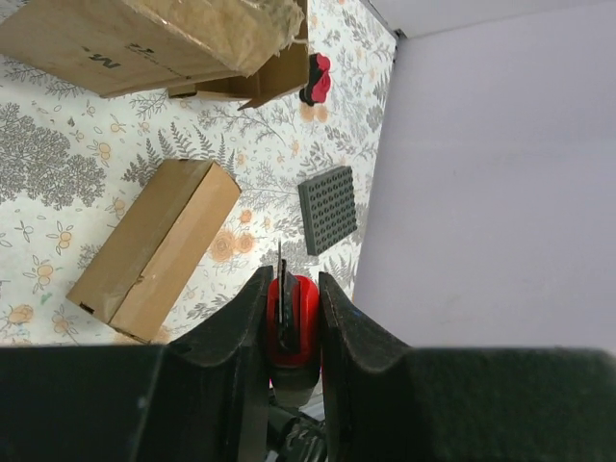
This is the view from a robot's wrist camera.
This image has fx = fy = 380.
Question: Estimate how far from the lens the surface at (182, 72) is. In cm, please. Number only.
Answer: 26

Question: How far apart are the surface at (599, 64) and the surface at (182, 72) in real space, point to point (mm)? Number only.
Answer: 703

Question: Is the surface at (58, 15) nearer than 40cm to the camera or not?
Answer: yes

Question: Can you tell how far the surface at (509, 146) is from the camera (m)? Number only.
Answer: 0.69

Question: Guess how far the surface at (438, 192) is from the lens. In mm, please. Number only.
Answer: 766

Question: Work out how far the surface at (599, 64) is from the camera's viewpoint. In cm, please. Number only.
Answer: 62

